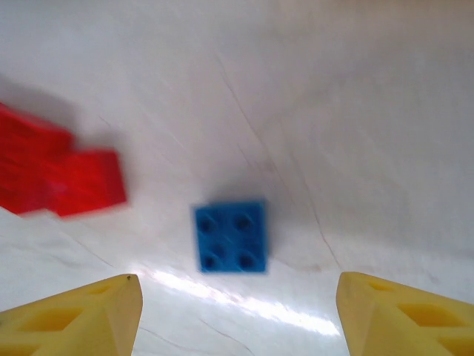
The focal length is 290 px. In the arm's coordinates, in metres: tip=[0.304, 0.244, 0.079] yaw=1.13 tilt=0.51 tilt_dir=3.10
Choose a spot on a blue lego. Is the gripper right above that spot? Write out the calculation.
Blue lego: pixel (230, 236)
Going straight down, the gripper lands at: (255, 259)
Gap right in the picture ~ -0.011 m
Gap up in the picture ~ 0.009 m
Picture right, in the arm's axes = (cos(yaw), sin(yaw)) = (cos(1.13), sin(1.13)) = (0.427, 0.904)
Picture up, in the arm's axes = (-sin(yaw), cos(yaw)) = (-0.904, 0.427)
Move = gap right * picture right + gap up * picture up = -0.011 * (0.427, 0.904) + 0.009 * (-0.904, 0.427) = (-0.013, -0.006) m
Target = tip + move = (0.304, 0.244) + (-0.013, -0.006) = (0.291, 0.238) m
Length of the move = sqrt((-0.013)**2 + (-0.006)**2) = 0.014 m
Lined up (within 0.02 m)? 0.014 < 0.02, so yes
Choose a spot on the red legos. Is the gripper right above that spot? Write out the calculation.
Red legos: pixel (59, 178)
Going straight down, the gripper lands at: (255, 259)
Gap right in the picture ~ -0.099 m
Gap up in the picture ~ 0.037 m
Picture right, in the arm's axes = (cos(yaw), sin(yaw)) = (cos(1.13), sin(1.13)) = (0.427, 0.904)
Picture up, in the arm's axes = (-sin(yaw), cos(yaw)) = (-0.904, 0.427)
Move = gap right * picture right + gap up * picture up = -0.099 * (0.427, 0.904) + 0.037 * (-0.904, 0.427) = (-0.076, -0.074) m
Target = tip + move = (0.304, 0.244) + (-0.076, -0.074) = (0.228, 0.170) m
Length of the move = sqrt((-0.076)**2 + (-0.074)**2) = 0.106 m
Lined up (within 0.02 m)? 0.106 >= 0.02, so no
